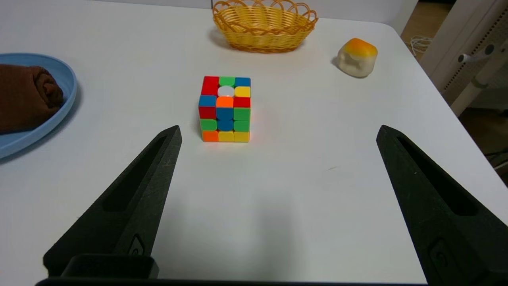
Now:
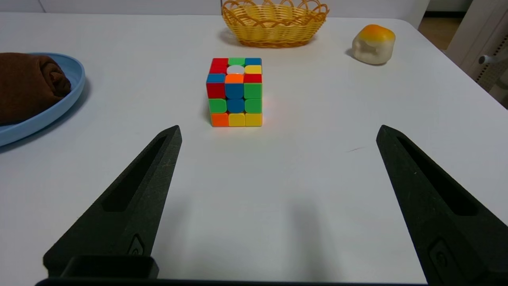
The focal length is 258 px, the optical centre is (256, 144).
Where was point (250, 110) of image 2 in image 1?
[238, 129]
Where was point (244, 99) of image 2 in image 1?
[233, 120]
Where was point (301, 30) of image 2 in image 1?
[289, 39]
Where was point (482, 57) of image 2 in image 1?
[461, 56]
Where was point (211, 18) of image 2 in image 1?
[202, 12]
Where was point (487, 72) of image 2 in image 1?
[464, 71]
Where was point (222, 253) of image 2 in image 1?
[212, 267]
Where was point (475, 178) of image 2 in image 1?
hidden
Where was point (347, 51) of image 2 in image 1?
[332, 60]
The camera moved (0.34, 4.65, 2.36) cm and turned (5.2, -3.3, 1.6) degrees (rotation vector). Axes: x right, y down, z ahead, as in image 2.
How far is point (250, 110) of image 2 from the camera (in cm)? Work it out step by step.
Match in image 1: (238, 129)
Lens distortion: small
Without the rotation = (238, 129) rotated by (-5.2, 3.3, -1.6) degrees = (253, 153)
Disparity in y = 153 - 110 = 43 px
Pixels from centre = 153 - 144 = 9 px
Depth = (focal length * move down - pixels from centre * move ahead) / disparity = (258 * 4.65 - 9 * 2.36) / 43 = (1199.7 - 21.24) / 43 = 1178.46 / 43 = 27.4 cm
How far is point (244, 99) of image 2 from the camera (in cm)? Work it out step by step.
Match in image 1: (233, 120)
Lens distortion: small
Without the rotation = (233, 120) rotated by (-5.2, 3.3, -1.6) degrees = (248, 144)
Disparity in y = 144 - 99 = 45 px
Pixels from centre = 144 - 144 = 0 px
Depth = (focal length * move down - pixels from centre * move ahead) / disparity = (258 * 4.65 - 0 * 2.36) / 45 = (1199.7 - 0) / 45 = 1199.7 / 45 = 26.7 cm
